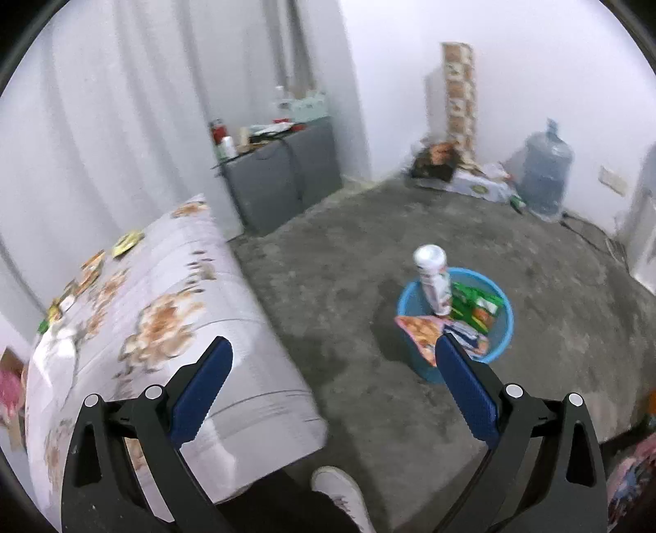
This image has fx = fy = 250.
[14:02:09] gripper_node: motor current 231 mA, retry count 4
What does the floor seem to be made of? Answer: The floor looks like bare grey concrete.
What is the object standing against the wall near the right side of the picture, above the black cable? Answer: A large clear-blue water jug
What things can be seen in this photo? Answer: There is a flowered cloth over a table-like surface with packets on it, a grey cabinet, a pale curtain, a blue tub holding packets and a white canister, a large water jug, a patterned upright column, a white shoe and two dark gripper fingers.
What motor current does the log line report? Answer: The log line reports a motor current of 231 mA.
farther from camera: the grey cabinet @ (283, 180) or point (524, 354)? Tell me briefly. Answer: the grey cabinet @ (283, 180)
is the camera less than 30 cm away from the blue basket @ (502, 331)
Write 1 for yes and 0 for no. Answer: 0
Say the depth of the table @ (245, 369). In cm, please. Answer in a sentence. Answer: The camera is 20.3 cm from the table @ (245, 369).
What's farther from the viewpoint: point (385, 390) or the white bottle @ (433, 283)? Answer in a sentence. Answer: My answer is point (385, 390).
